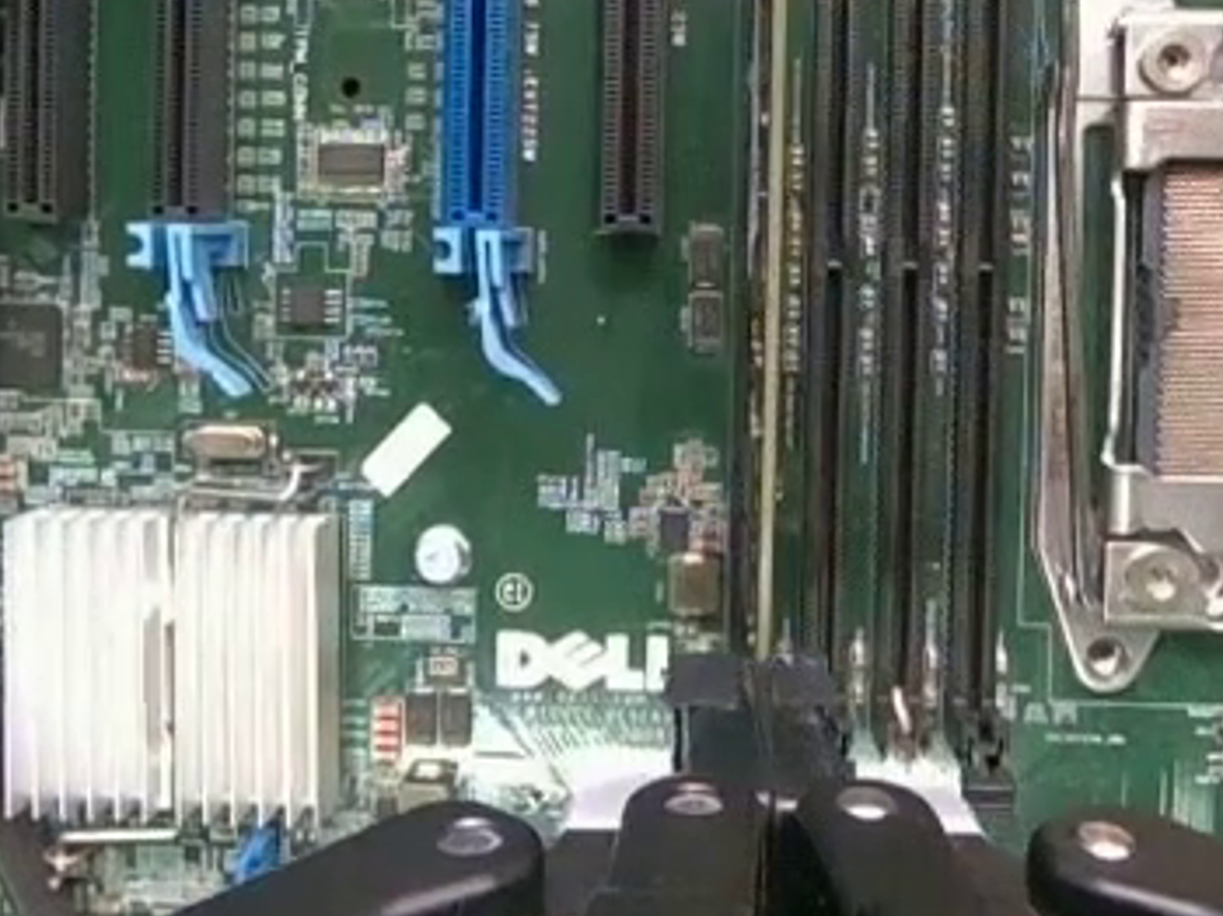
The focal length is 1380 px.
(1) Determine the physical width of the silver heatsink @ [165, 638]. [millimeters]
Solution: 45
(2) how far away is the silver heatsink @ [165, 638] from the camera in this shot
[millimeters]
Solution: 189
